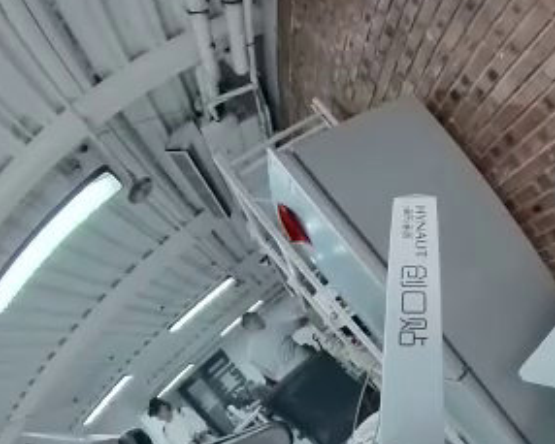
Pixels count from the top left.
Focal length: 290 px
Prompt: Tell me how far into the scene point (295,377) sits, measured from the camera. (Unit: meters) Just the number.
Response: 1.49

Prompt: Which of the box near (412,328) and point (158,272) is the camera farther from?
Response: point (158,272)

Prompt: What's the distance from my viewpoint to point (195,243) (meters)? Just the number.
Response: 3.81

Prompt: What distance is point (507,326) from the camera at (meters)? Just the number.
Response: 0.66

